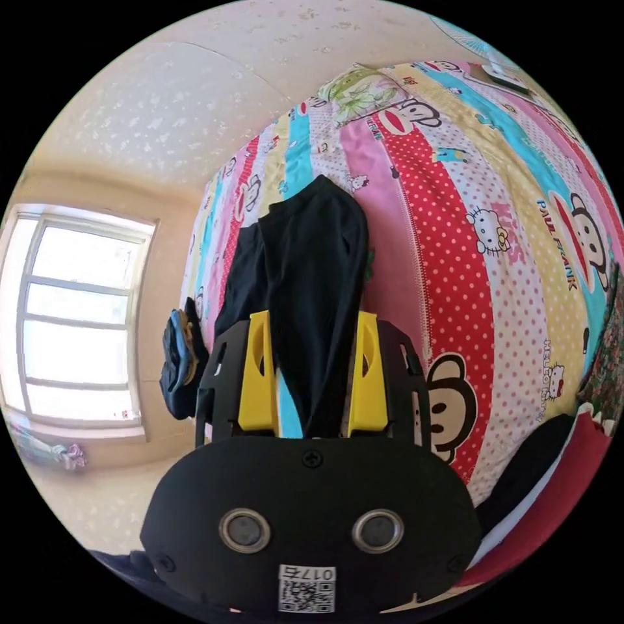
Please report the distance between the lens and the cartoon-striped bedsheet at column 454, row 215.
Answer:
0.241 metres
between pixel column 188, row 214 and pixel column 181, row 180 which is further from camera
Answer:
pixel column 188, row 214
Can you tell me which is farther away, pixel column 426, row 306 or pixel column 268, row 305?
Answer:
pixel column 268, row 305
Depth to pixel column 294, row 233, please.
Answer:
0.431 metres
